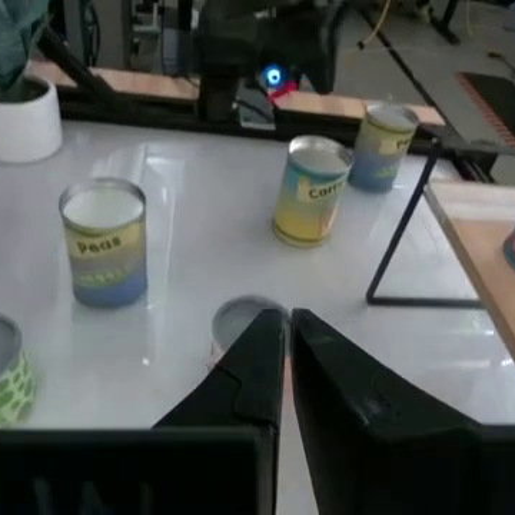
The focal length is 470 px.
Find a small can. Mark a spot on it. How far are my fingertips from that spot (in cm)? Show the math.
Where the fingertips would meet: pixel (297, 339), depth ≈ 10.9 cm
Small can: pixel (102, 205), depth ≈ 36.6 cm
Ahead = object depth - fingertip depth = 36.6 - 10.9 = 25.7 cm
Right of the fingertips ≈ -12.8 cm
Down from the fingertips ≈ -6.1 cm
Distance = √(ahead² + right² + down²) = √(25.7² + (-12.8)² + (-6.1)²) = 29.4 cm
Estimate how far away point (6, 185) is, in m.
0.519
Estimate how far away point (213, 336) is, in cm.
34.0
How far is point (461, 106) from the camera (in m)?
2.927
